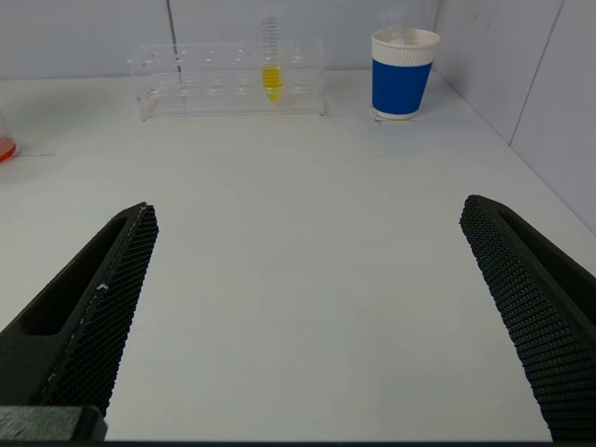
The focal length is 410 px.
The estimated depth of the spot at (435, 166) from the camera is 16.6 in.
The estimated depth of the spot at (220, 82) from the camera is 20.1 in.
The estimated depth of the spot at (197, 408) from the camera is 8.5 in.
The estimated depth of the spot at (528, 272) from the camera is 3.7 in.
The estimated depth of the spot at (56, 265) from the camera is 11.9 in.
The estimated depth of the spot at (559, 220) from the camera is 13.9 in.
